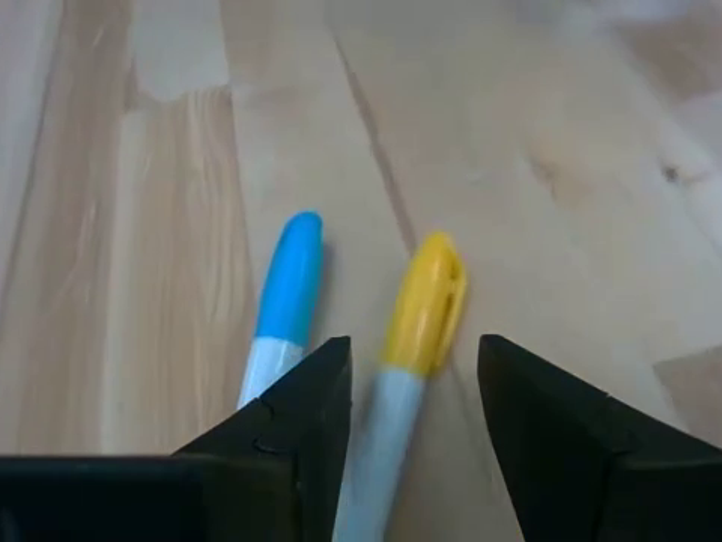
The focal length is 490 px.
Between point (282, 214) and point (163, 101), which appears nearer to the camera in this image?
point (282, 214)

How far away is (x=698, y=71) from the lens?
0.152m

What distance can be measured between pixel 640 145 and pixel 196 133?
14.6 cm

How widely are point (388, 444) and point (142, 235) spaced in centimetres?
10.2

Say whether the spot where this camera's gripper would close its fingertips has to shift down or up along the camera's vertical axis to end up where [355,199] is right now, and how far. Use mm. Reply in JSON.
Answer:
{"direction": "up", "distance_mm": 42}

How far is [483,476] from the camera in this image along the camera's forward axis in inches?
3.97

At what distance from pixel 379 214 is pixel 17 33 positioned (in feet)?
0.724

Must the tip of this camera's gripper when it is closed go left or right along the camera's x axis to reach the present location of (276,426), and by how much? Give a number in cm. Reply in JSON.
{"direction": "left", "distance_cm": 2.5}

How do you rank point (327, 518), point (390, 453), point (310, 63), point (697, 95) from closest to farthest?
point (327, 518), point (390, 453), point (697, 95), point (310, 63)

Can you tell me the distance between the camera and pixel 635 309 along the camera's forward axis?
0.375 feet

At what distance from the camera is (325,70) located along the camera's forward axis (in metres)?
0.184

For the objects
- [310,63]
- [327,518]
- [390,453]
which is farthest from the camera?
[310,63]

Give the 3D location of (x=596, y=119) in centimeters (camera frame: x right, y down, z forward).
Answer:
(7.3, -4.7, 14.9)

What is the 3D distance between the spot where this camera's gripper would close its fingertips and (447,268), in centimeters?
2.3

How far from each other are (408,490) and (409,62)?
145 millimetres

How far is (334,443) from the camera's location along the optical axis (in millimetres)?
83

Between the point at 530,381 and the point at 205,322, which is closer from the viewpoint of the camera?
the point at 530,381

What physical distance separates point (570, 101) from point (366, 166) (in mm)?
69

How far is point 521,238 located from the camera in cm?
13.0

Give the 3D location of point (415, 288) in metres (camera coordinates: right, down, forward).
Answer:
(0.013, 0.004, 0.114)

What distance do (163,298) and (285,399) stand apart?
0.263 ft

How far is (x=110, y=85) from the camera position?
0.202m

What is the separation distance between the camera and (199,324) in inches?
5.24

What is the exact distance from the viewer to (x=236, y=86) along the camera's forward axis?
0.616 ft

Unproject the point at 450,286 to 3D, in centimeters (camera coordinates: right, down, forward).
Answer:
(2.2, 0.4, 11.8)

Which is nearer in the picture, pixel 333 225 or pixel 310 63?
pixel 333 225

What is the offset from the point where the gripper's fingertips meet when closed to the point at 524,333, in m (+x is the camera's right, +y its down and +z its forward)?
(0.026, -0.005, 0.007)
